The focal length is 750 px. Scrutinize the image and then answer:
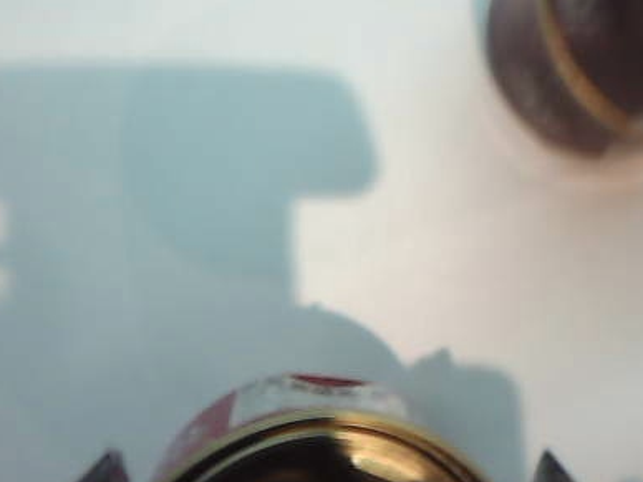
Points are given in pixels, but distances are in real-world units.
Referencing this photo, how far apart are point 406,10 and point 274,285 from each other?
0.208 ft

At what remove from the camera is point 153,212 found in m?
0.15

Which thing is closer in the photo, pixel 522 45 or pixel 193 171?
pixel 522 45

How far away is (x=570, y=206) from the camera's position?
6.19 inches

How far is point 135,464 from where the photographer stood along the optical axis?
6.15 inches

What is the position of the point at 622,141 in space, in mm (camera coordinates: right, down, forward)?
(54, -18, 131)

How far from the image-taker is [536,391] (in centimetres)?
15.9

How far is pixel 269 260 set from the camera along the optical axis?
0.511 feet

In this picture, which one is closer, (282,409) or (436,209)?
(282,409)

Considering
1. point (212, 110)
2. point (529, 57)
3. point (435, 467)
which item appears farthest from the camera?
point (212, 110)

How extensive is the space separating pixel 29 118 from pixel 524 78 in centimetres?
9.7

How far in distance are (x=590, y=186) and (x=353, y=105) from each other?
0.05 meters

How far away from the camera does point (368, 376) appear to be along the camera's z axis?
15.7cm

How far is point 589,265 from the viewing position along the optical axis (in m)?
0.16

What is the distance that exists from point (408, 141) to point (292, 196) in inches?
1.05

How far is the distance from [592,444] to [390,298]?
0.05 meters

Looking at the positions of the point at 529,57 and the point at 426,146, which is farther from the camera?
the point at 426,146

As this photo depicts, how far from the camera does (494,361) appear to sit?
158 mm

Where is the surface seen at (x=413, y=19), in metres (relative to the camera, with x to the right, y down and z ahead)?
(0.019, -0.047, 0.154)

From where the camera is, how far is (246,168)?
6.09 inches

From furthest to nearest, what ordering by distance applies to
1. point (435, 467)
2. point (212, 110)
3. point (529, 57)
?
point (212, 110)
point (529, 57)
point (435, 467)

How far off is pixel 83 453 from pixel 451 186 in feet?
0.29

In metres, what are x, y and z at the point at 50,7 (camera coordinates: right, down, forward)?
(-0.053, -0.046, 0.152)
